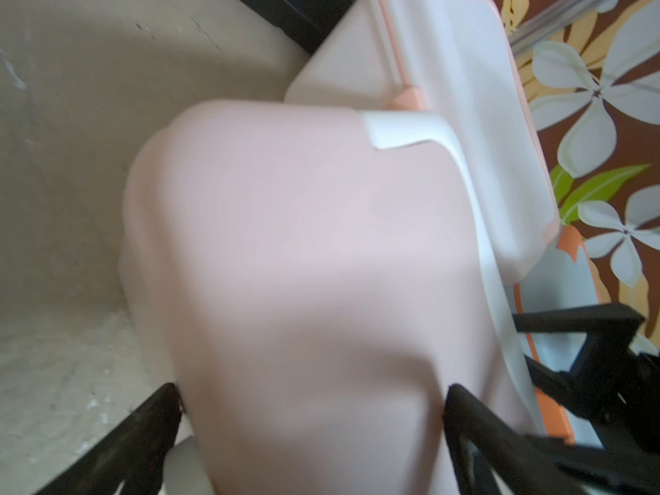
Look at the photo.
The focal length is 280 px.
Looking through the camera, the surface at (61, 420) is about 140 mm away.
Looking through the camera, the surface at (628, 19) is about 493 mm away.
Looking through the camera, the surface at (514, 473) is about 67 mm away.
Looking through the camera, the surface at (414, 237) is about 101 mm away.
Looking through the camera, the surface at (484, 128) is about 176 mm away.
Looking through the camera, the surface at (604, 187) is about 519 mm away.
